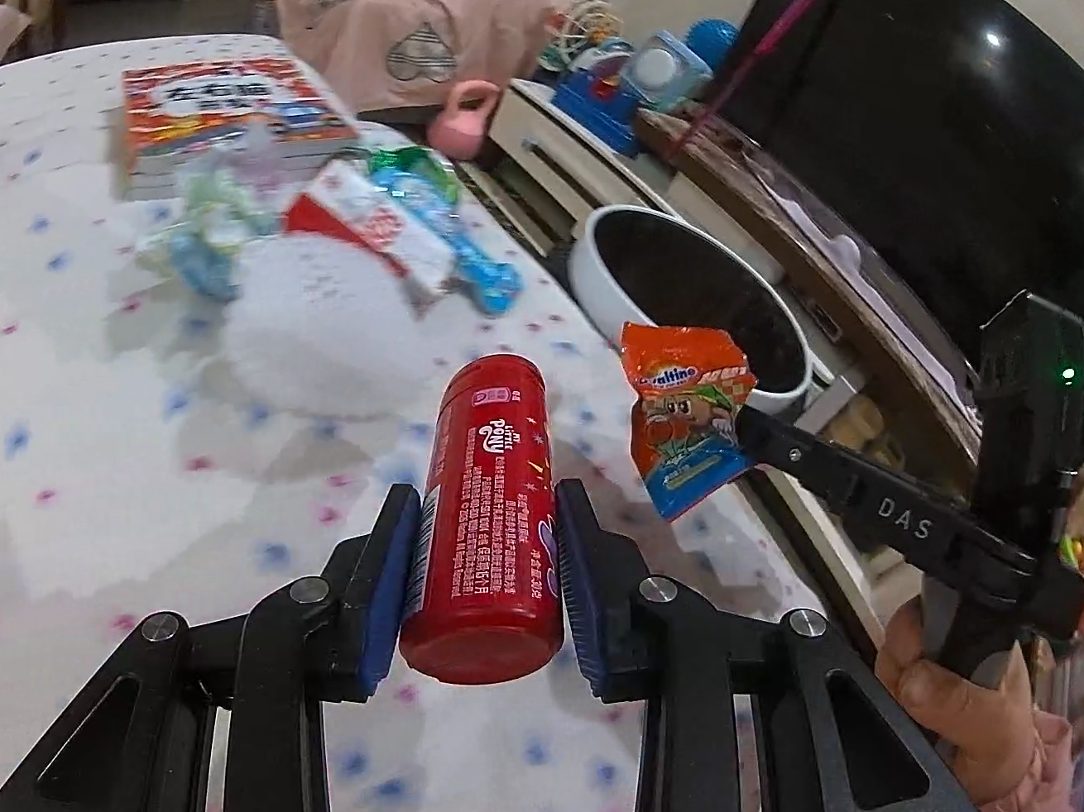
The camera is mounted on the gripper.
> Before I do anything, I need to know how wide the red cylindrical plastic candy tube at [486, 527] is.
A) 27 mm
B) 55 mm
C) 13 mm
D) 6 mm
A
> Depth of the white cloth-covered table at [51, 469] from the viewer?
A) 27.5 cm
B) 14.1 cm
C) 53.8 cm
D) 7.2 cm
B
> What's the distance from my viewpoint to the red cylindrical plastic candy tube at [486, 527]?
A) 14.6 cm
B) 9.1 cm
B
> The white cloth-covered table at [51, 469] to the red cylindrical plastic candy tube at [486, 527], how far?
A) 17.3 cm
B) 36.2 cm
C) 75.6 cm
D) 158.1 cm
A
